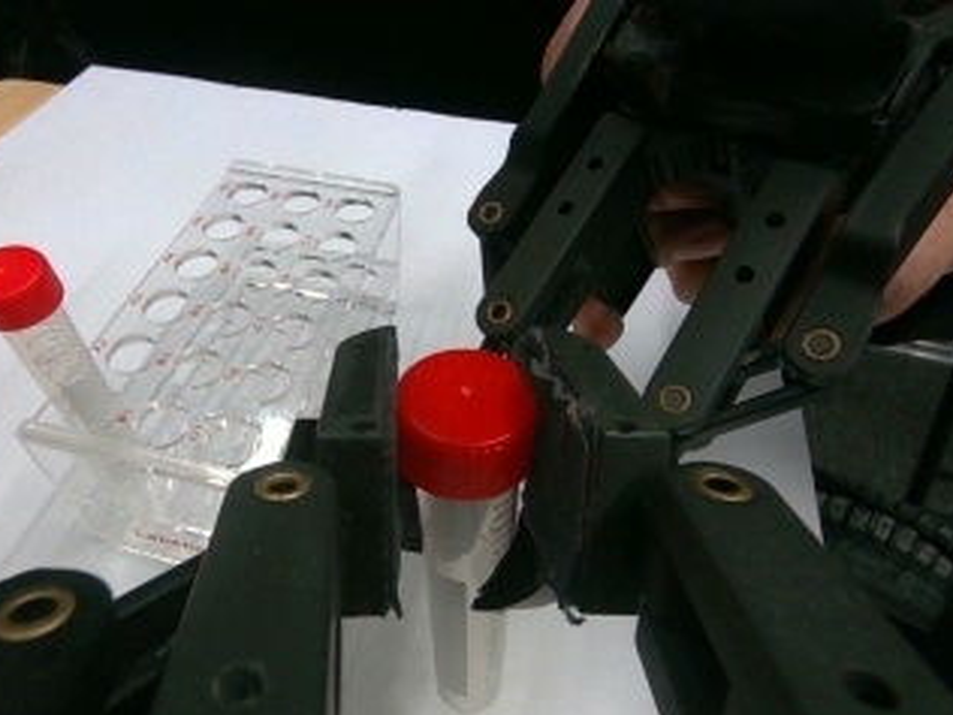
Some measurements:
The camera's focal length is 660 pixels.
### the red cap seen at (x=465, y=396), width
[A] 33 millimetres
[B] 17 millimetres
[B]

